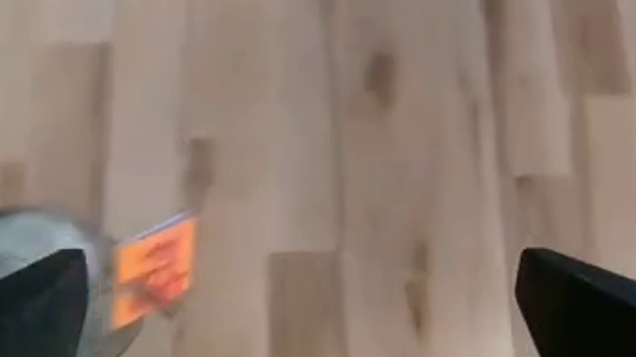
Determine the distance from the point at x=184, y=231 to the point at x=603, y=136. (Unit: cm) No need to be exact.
26 centimetres
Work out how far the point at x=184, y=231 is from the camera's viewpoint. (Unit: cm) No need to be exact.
25 centimetres
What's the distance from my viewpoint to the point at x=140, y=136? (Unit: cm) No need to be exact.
32 centimetres
